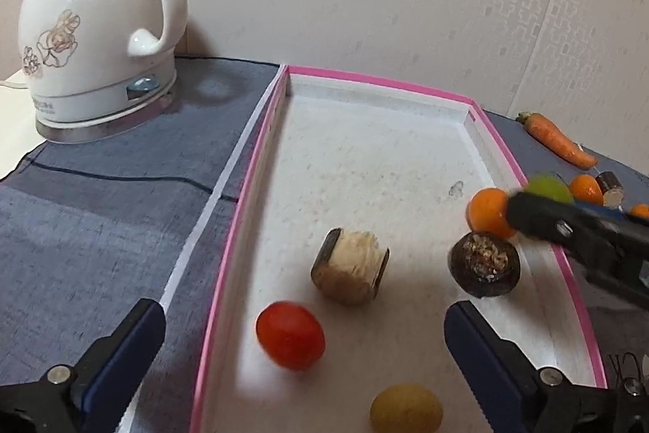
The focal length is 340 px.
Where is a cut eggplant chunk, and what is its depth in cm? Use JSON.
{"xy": [352, 268], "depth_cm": 14.9}
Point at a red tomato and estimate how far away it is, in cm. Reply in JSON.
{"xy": [290, 335], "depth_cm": 12.6}
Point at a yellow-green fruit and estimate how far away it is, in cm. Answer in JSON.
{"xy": [406, 413], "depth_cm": 10.9}
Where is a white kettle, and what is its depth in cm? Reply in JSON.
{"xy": [100, 36], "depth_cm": 19.7}
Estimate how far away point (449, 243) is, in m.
0.201
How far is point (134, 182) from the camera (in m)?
0.208
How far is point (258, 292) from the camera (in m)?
0.164
